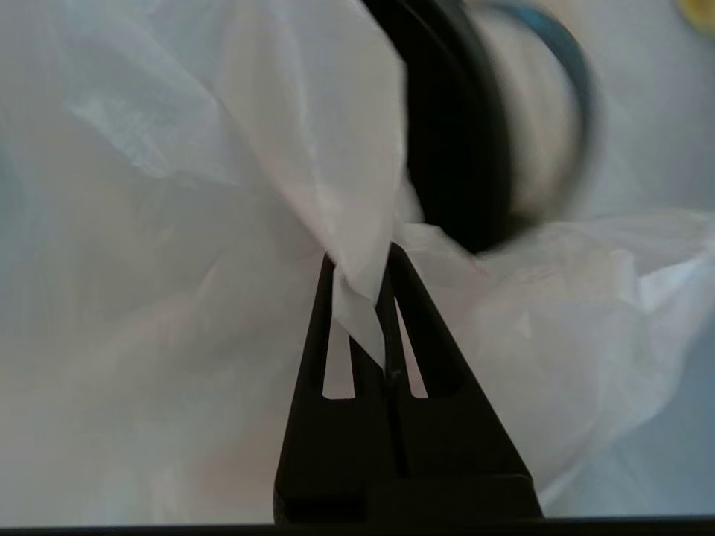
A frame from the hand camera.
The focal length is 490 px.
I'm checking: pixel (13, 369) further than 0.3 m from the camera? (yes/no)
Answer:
yes
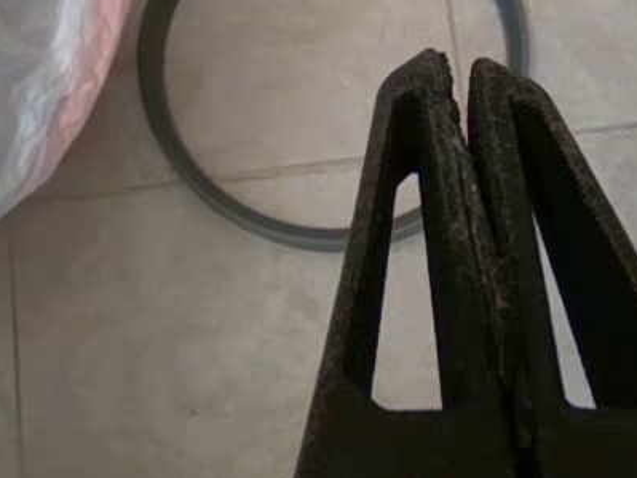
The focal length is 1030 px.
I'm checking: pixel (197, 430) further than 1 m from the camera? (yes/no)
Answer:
no
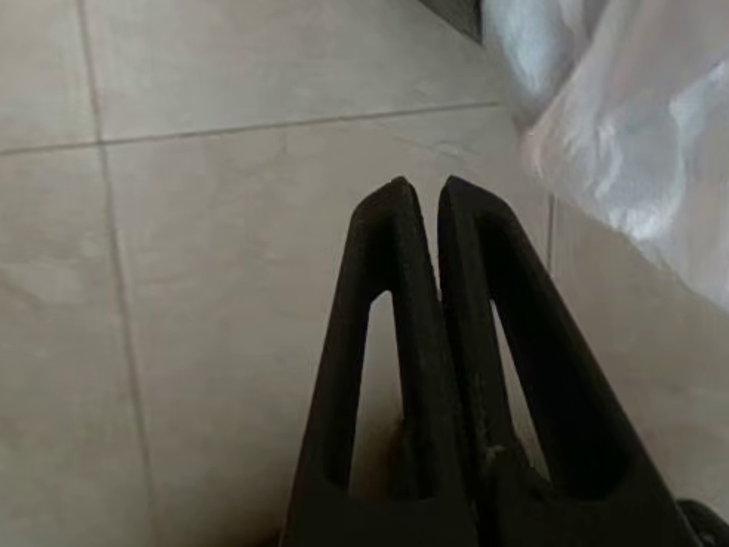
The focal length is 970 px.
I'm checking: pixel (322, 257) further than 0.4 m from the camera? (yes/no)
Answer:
yes
